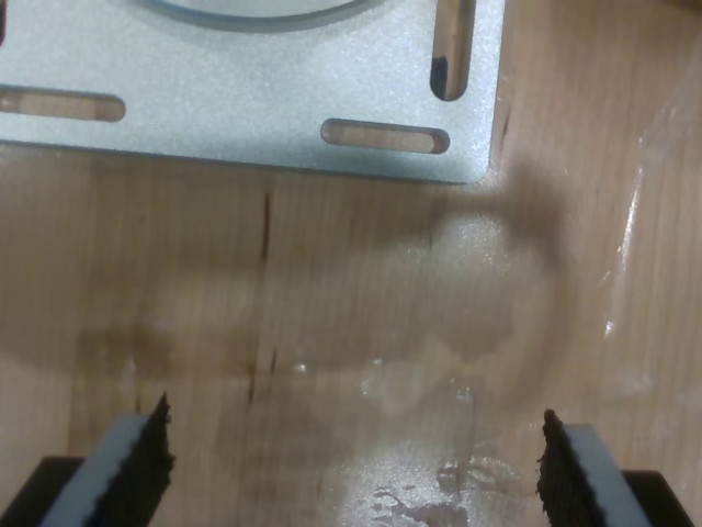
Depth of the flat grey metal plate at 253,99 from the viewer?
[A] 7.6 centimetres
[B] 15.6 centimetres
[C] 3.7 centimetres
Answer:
[B]
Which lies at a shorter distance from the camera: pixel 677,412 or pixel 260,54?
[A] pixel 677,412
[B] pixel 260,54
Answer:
[B]
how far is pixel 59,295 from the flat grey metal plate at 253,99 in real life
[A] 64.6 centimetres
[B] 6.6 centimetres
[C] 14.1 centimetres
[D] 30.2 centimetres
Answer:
[B]
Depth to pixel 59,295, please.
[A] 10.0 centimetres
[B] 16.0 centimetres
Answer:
[B]
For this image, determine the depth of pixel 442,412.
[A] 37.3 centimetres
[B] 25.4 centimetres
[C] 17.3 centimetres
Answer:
[C]
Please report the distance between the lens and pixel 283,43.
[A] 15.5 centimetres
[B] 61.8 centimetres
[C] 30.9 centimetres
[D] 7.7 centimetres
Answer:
[A]
